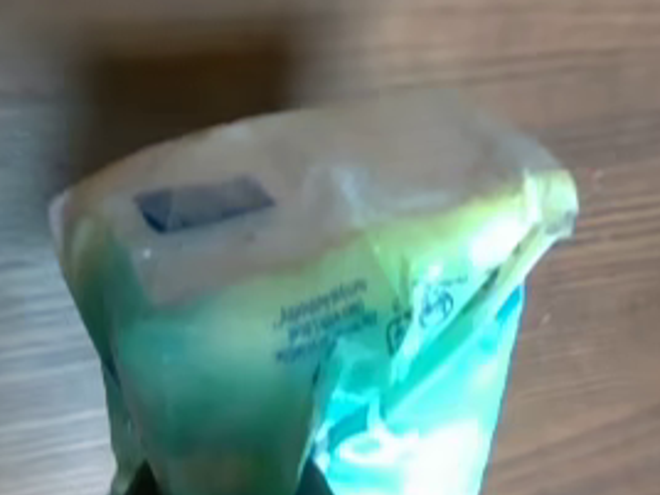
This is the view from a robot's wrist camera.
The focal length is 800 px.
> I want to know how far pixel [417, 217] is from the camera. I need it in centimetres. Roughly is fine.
9 centimetres
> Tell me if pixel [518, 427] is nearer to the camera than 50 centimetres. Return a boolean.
true
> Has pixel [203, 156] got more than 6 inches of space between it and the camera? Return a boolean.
false
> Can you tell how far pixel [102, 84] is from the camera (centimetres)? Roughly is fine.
12 centimetres
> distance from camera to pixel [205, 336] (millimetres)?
74 millimetres
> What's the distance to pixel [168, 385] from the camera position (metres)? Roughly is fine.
0.07 metres
